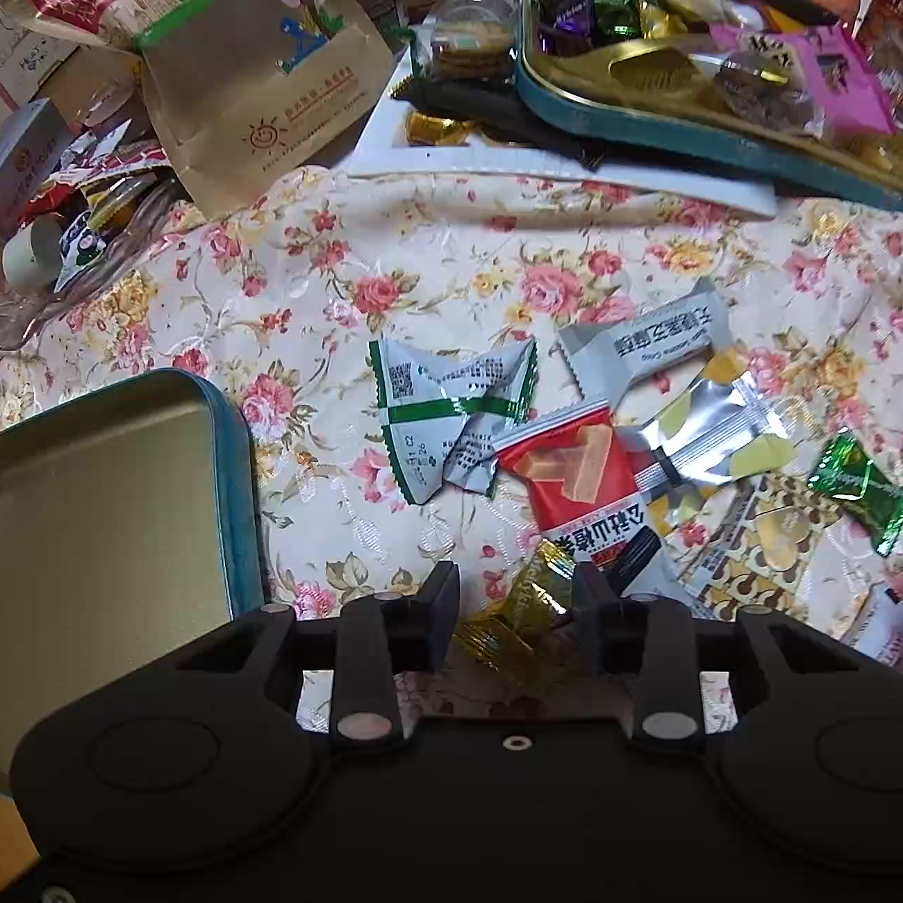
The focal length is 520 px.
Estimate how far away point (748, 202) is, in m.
0.223
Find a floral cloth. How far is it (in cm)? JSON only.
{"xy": [870, 315], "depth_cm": 21.7}
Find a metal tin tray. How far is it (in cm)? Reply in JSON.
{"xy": [106, 519], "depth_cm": 19.8}
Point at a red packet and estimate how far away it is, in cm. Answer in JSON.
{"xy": [569, 459], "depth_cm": 19.1}
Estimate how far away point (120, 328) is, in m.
0.215
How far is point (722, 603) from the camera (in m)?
0.181
